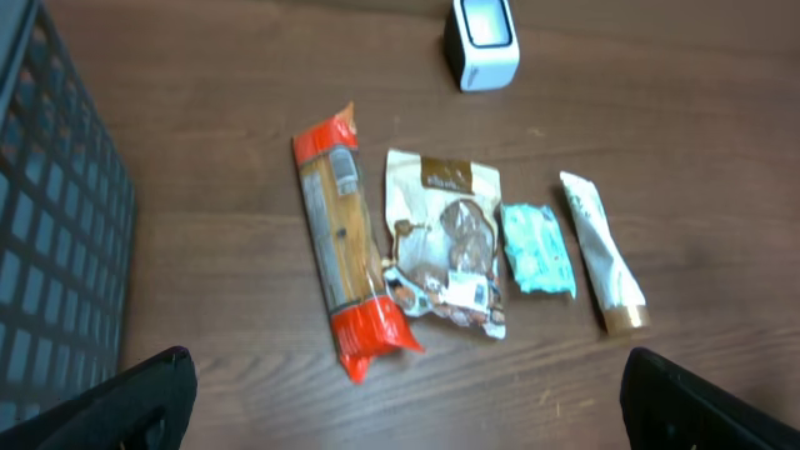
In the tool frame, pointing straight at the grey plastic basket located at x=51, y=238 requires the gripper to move down.
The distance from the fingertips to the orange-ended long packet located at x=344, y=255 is 33.0 centimeters.
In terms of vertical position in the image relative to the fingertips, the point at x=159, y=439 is further down.
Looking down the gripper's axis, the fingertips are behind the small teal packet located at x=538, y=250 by 35.7 centimeters.
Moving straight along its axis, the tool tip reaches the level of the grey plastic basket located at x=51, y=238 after 14.7 centimeters.
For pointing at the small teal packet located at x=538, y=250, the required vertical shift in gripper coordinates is down.
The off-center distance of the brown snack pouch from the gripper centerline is 5.3 centimeters right.
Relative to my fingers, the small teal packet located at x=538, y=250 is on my right.
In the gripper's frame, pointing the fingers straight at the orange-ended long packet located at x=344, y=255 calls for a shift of 5.9 centimeters left and 14.0 centimeters down.
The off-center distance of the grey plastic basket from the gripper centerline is 21.5 centimeters left.
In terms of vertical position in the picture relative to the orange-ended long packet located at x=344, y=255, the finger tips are further down.
